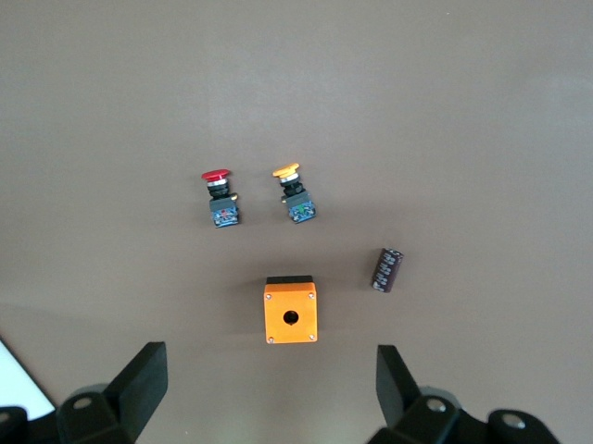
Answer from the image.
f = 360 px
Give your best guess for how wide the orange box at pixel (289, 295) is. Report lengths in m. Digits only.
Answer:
0.072
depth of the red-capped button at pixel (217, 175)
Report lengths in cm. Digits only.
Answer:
48.9
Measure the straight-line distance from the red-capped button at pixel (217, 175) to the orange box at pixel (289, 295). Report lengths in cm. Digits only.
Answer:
19.3
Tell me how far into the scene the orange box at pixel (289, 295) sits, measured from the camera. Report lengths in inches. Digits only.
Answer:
19.5
